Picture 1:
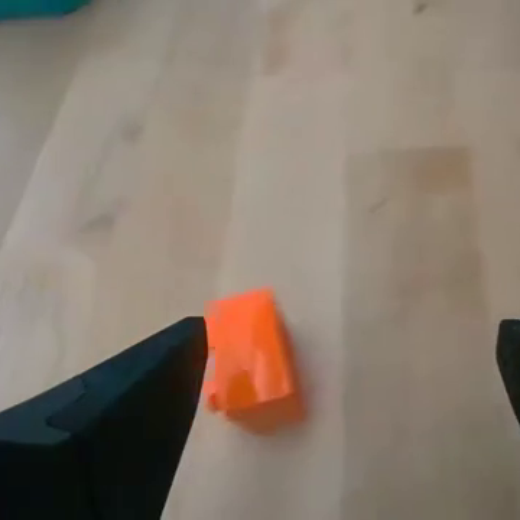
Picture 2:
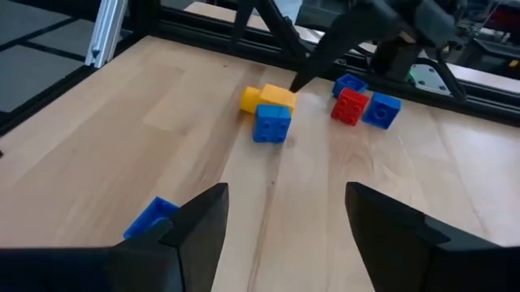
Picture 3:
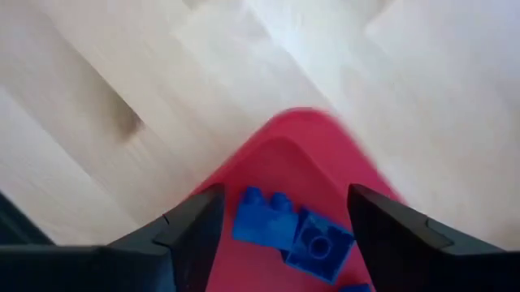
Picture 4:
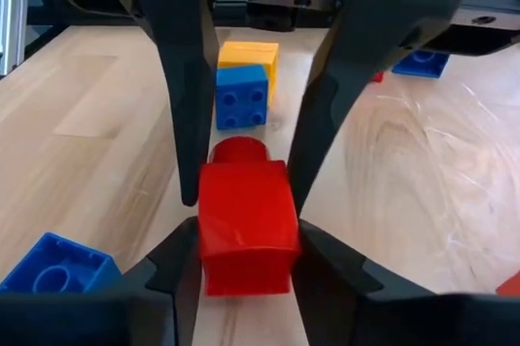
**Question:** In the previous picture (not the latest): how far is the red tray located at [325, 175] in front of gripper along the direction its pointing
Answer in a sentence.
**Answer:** The gripper's remaining advance to be level with the red tray located at [325, 175] is 0.057 m.

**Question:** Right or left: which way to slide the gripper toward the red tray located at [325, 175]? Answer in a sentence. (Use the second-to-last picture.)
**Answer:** With the gripper as reference, the red tray located at [325, 175] sits to the right.

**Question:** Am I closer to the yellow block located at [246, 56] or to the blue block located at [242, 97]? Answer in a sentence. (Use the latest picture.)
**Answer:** Of the blue block located at [242, 97] and the yellow block located at [246, 56], the fingertips are closer to the blue block.

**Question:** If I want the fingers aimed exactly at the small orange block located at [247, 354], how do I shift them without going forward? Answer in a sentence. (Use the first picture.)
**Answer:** Depth aside, aligning with the small orange block located at [247, 354] needs a move of 0.027 m to the left and 0.010 m down.

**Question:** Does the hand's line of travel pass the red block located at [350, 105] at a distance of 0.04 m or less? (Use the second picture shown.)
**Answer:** No

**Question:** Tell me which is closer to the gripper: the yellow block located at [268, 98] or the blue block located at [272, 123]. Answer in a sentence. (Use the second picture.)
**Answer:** Between the yellow block located at [268, 98] and the blue block located at [272, 123], the end effector is closest to the blue block.

